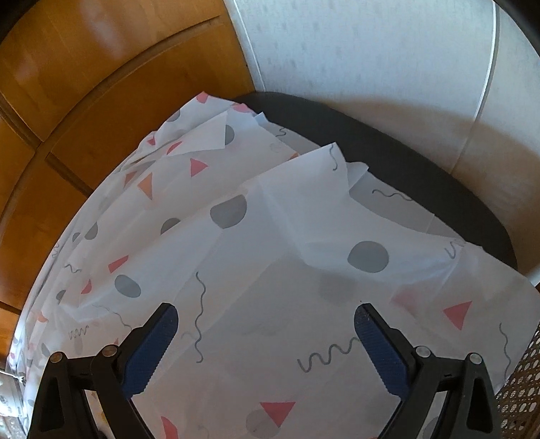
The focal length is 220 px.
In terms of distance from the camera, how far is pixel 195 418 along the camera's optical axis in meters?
0.128

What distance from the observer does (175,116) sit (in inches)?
10.22

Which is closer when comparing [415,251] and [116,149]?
[415,251]

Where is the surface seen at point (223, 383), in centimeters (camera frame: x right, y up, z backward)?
(-4.0, -13.8, -14.5)

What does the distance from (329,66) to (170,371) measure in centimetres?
43.0

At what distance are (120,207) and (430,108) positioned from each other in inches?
16.22

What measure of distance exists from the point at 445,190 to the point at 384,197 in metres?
0.087

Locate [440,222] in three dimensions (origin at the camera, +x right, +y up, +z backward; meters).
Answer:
(0.174, 0.002, -0.174)

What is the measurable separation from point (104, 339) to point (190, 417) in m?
0.150

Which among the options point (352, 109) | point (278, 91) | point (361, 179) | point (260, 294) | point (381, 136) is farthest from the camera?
point (278, 91)

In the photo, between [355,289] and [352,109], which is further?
[352,109]

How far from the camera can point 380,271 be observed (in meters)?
0.148

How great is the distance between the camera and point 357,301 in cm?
15.8

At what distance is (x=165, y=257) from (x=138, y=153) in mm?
219

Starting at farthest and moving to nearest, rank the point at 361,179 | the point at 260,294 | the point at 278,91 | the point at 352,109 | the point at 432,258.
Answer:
1. the point at 278,91
2. the point at 352,109
3. the point at 361,179
4. the point at 260,294
5. the point at 432,258

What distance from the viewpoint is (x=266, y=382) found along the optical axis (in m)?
0.140

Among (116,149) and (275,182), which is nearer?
(275,182)

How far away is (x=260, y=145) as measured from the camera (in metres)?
0.272

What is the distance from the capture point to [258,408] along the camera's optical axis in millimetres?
128

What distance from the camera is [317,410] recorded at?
119 mm

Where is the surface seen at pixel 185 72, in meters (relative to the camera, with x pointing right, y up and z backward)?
(-0.146, 0.265, -0.305)

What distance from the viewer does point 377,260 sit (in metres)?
0.146

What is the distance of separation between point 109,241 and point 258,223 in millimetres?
218
